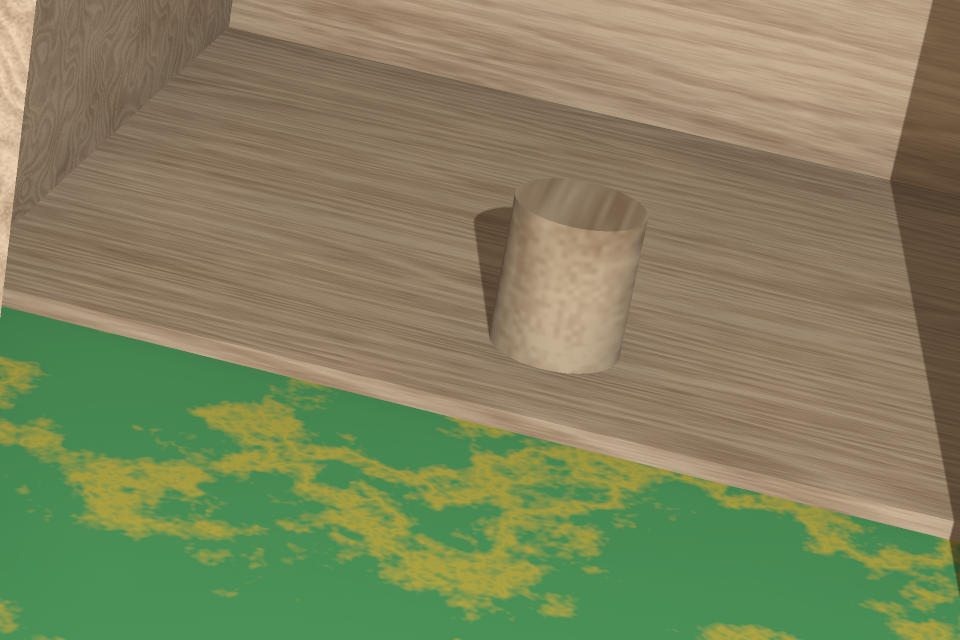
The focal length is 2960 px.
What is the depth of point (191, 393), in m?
0.862
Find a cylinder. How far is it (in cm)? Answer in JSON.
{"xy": [567, 275], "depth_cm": 89.3}
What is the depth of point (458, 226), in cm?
100.3
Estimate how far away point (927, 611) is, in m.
0.814
